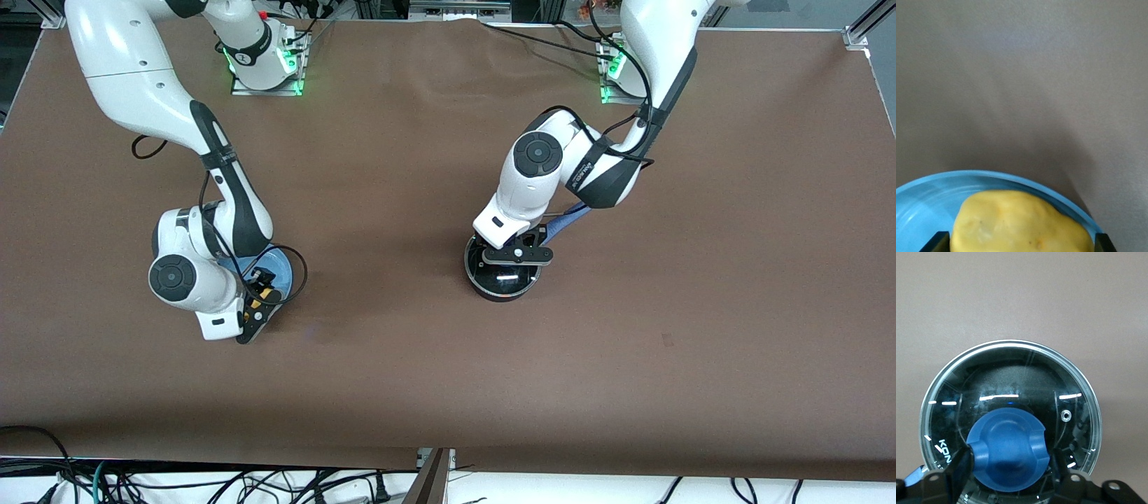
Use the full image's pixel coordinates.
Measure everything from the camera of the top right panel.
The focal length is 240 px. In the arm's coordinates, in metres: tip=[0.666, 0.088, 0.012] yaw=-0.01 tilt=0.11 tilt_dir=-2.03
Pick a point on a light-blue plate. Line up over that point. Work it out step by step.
Light-blue plate: at (896, 236)
Going straight down, the gripper lands at: (1024, 237)
Gap right in the picture: about -0.094 m
Gap up in the picture: about -0.004 m
Picture right, in the arm's axes = (cos(yaw), sin(yaw)) = (cos(-0.01), sin(-0.01)) = (1.000, -0.010)
Picture up, in the arm's axes = (-sin(yaw), cos(yaw)) = (0.010, 1.000)
Move = gap right * picture right + gap up * picture up = -0.094 * (1.000, -0.010) + (-0.004) * (0.010, 1.000) = (-0.094, -0.003) m
Goal = tip + move = (0.666, 0.088) + (-0.094, -0.003) = (0.572, 0.085) m
Distance to move = sqrt((-0.094)^2 + (-0.003)^2) = 0.094 m
Lined up before the move (within 0.02 m)? 0.094 >= 0.02, so no
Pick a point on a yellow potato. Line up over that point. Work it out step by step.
Yellow potato: at (1024, 246)
Going straight down, the gripper lands at: (1024, 237)
Gap right in the picture: about 0.004 m
Gap up in the picture: about 0.018 m, ignoring height (the point only appears below the landing spot because of the viewpoint)
Picture right, in the arm's axes = (cos(yaw), sin(yaw)) = (cos(-0.01), sin(-0.01)) = (1.000, -0.010)
Picture up, in the arm's axes = (-sin(yaw), cos(yaw)) = (0.010, 1.000)
Move = gap right * picture right + gap up * picture up = 0.004 * (1.000, -0.010) + 0.018 * (0.010, 1.000) = (0.004, 0.018) m
Goal = tip + move = (0.666, 0.088) + (0.004, 0.018) = (0.670, 0.106) m
Distance to move = sqrt(0.004^2 + 0.018^2) = 0.018 m
Lined up before the move (within 0.02 m)? 0.018 < 0.02, so yes
